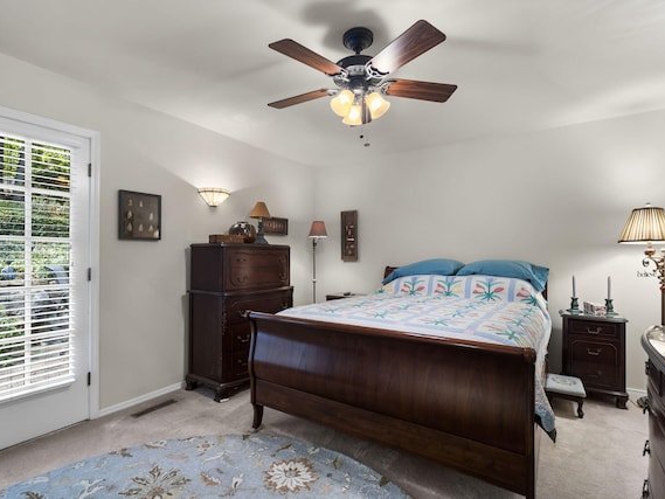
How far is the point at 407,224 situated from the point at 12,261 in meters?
3.74

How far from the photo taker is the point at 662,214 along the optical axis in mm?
2920

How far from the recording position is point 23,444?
2.32m

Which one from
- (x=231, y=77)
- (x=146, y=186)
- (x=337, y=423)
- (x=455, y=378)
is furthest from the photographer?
(x=146, y=186)

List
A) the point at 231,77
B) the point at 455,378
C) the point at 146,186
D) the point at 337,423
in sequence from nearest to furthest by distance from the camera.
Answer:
the point at 455,378 → the point at 337,423 → the point at 231,77 → the point at 146,186

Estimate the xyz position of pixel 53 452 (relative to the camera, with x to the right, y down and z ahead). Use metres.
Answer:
(-1.77, 1.29, 2.23)

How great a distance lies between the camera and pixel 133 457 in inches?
85.5

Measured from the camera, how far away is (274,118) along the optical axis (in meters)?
3.36

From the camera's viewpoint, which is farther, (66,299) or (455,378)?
(66,299)

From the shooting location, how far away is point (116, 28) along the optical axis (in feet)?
6.61

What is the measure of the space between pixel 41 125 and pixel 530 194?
14.1 feet

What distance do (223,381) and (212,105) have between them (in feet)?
7.84

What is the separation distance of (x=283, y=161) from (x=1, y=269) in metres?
3.08

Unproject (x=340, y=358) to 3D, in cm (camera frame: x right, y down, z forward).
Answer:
(5, 66, 216)

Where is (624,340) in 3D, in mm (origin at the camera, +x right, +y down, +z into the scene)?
(2451, 766, 3056)

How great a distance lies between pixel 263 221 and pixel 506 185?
2750mm

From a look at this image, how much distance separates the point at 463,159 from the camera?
410cm

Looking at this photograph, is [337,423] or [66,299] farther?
[66,299]

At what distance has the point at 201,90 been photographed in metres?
2.78

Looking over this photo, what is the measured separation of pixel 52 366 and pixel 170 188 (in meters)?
1.67

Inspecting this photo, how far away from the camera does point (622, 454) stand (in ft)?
7.51

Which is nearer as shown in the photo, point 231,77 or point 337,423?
point 337,423

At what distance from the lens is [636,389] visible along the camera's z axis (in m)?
3.29
